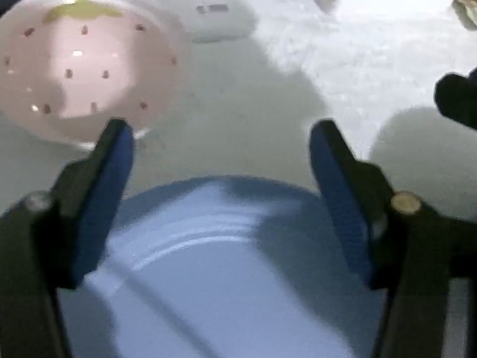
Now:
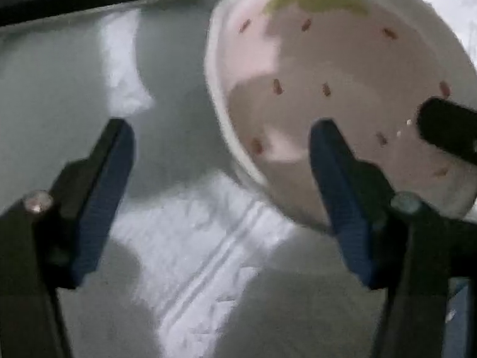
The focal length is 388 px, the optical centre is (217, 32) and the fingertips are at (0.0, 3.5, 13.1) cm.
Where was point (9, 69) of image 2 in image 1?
out of view
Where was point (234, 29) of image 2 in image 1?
[19, 35]
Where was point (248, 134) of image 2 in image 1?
[37, 103]
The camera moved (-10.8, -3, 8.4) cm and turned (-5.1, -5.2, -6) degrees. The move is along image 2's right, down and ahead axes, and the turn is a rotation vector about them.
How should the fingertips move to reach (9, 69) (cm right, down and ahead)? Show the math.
Match in image 1: out of view, so can't triangulate
Depth ≈ 15.8 cm
Right of the camera ≈ -9.5 cm
Down from the camera ≈ 1.7 cm
Offset = (right, down, depth) - fingertips = (-9.5, 1.7, 15.8) - (0.0, 3.5, 13.1) = (-9.5, -1.8, 2.7) cm
Between the fingers? no
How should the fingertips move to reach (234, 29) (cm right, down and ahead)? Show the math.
Match in image 1: (19, 35)
Lens distortion: too large to triangulate
Depth ≈ 14.4 cm
Right of the camera = (x - centre x) * depth / focal length = (234 - 217) * 14.4 / 388 = 0.6 cm
Down from the camera = (y - centre y) * depth / focal length = (29 - 32) * 14.4 / 388 = -0.1 cm
Offset = (right, down, depth) - fingertips = (0.6, -0.1, 14.4) - (0.0, 3.5, 13.1) = (0.6, -3.6, 1.3) cm
Between the fingers? no
